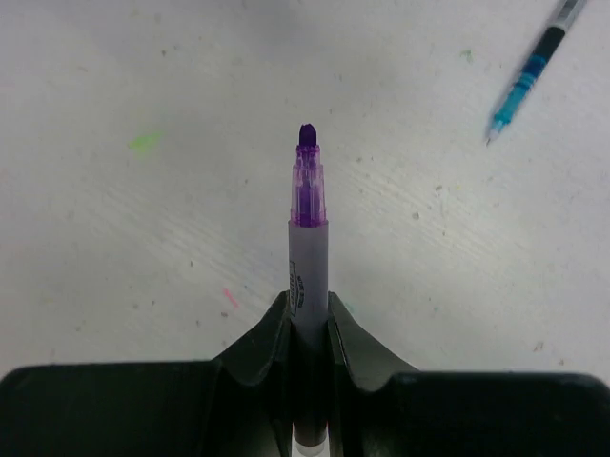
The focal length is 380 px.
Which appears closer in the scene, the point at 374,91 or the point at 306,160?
the point at 306,160

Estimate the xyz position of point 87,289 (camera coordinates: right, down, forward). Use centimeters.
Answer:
(-12.6, 3.1, 20.8)

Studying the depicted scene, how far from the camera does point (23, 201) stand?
0.206 meters

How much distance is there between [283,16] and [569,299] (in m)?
0.211

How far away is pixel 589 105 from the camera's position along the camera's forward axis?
18.9 centimetres

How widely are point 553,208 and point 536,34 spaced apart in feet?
0.292

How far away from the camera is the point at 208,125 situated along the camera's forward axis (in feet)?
0.652

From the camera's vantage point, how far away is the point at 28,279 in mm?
209

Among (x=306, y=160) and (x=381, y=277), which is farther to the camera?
(x=381, y=277)

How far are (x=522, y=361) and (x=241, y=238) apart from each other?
0.540 feet

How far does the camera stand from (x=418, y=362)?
202 millimetres

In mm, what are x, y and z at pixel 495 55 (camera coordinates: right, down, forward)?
(93, -92, 190)

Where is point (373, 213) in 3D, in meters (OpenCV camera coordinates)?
(0.032, -0.011, 0.198)

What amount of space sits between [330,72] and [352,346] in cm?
15.1

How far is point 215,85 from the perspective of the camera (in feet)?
0.647

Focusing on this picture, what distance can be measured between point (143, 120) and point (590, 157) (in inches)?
9.27

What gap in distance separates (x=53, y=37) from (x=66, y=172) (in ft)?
0.238

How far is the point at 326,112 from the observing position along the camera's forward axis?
0.642 ft

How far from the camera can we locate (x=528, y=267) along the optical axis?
196 mm

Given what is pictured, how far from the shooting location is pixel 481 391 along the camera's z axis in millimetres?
36
